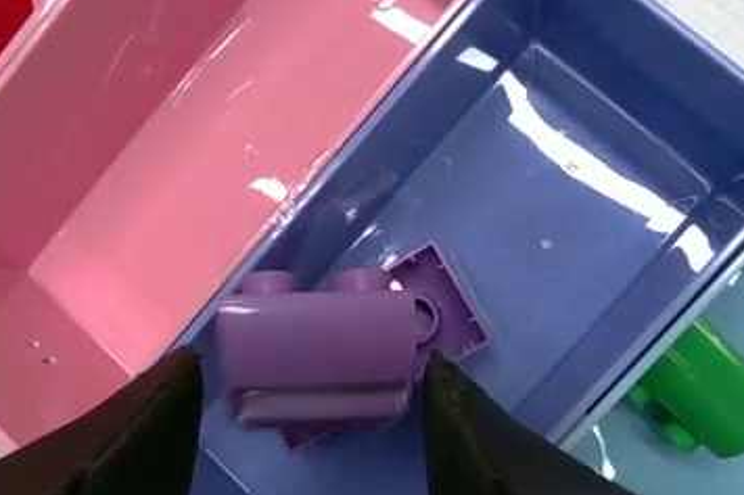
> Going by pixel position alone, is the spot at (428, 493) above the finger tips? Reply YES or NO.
NO
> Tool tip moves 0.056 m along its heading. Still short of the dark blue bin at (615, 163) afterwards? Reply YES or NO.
YES
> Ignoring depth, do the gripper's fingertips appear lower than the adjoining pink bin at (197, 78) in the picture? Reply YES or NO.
YES
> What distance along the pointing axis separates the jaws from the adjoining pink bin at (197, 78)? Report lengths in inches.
~5.0 in
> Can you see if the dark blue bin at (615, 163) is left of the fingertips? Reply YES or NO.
NO
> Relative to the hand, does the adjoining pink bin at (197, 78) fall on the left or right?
left
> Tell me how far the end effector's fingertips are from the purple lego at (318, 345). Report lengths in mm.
~5 mm
